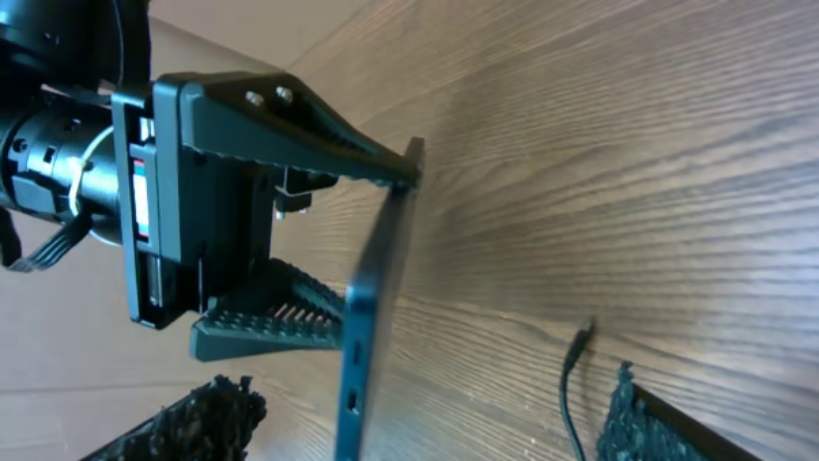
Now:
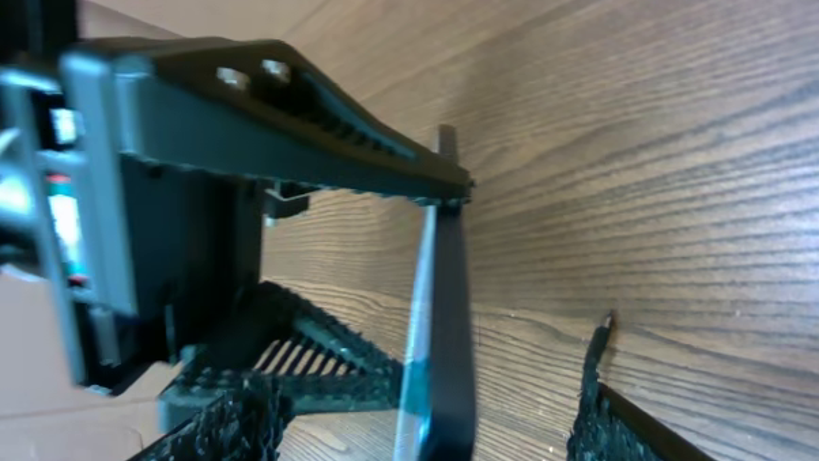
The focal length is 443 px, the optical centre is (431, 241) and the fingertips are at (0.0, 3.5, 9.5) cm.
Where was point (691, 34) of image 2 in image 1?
[671, 72]
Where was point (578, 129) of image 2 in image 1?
[572, 150]
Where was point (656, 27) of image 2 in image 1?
[643, 63]
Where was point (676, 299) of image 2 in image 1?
[648, 308]
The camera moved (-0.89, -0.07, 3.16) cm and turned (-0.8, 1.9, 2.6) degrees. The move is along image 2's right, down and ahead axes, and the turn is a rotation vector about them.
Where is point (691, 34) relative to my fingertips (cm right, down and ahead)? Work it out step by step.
Same point in image 1: (671, 72)
Lens distortion: small
Corrected for the turn = (671, 72) rotated by (0.8, -1.9, -2.6) degrees = (646, 58)
Shift in x = 646 - 691 = -45 px
Pixels from centre = 646 - 431 = 215 px
Depth = (focal length · move right - pixels from centre · move ahead) / shift = (443 · (-0.89) - 215 · 3.16) / (-45) = (-394.27 - 679.4) / (-45) = -1073.67 / (-45) = 23.9 cm
Right of the camera ≈ 14.3 cm
Down from the camera ≈ -11.3 cm
Offset = (right, down, depth) - fingertips = (14.3, -11.3, 23.9) - (0.0, 3.5, 9.5) = (14.3, -14.8, 14.4) cm
Between the fingers? no
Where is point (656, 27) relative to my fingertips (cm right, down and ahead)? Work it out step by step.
Same point in image 1: (643, 63)
Lens distortion: small
Corrected for the turn = (643, 63) rotated by (0.8, -1.9, -2.6) degrees = (618, 49)
Shift in x = 618 - 656 = -38 px
Pixels from centre = 618 - 431 = 187 px
Depth = (focal length · move right - pixels from centre · move ahead) / shift = (443 · (-0.89) - 187 · 3.16) / (-38) = (-394.27 - 590.92) / (-38) = -985.19 / (-38) = 25.9 cm
Right of the camera ≈ 13.3 cm
Down from the camera ≈ -12.6 cm
Offset = (right, down, depth) - fingertips = (13.3, -12.6, 25.9) - (0.0, 3.5, 9.5) = (13.3, -16.1, 16.4) cm
Between the fingers? no
